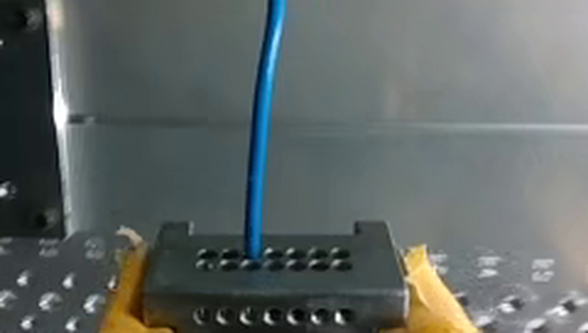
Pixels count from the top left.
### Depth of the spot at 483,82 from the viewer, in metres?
Relative to the camera, the spot at 483,82 sits at a depth of 0.276 metres.

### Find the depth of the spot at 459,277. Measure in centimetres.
The estimated depth of the spot at 459,277 from the camera is 29.3 centimetres.

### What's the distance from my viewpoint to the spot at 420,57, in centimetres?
The range from the camera to the spot at 420,57 is 27.6 centimetres.

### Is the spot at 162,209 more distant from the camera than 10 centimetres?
yep

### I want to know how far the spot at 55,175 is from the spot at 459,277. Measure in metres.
As the crow flies, the spot at 55,175 to the spot at 459,277 is 0.166 metres.

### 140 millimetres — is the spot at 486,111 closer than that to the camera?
nope

